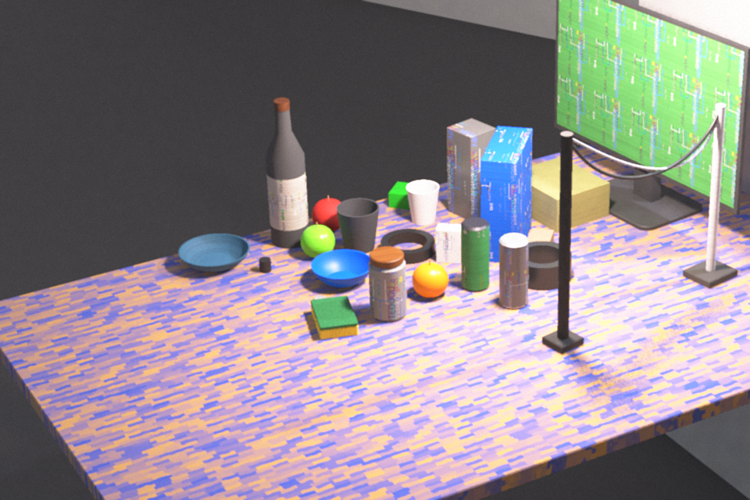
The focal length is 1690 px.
1. What's your best estimate of how long the bottle at (286, 182) is?
About 31 cm
2. I'd like to know the width of the bottle at (286, 182).
About 7 cm
3. What distance separates the can at (475, 254) from the camera?
About 312 cm
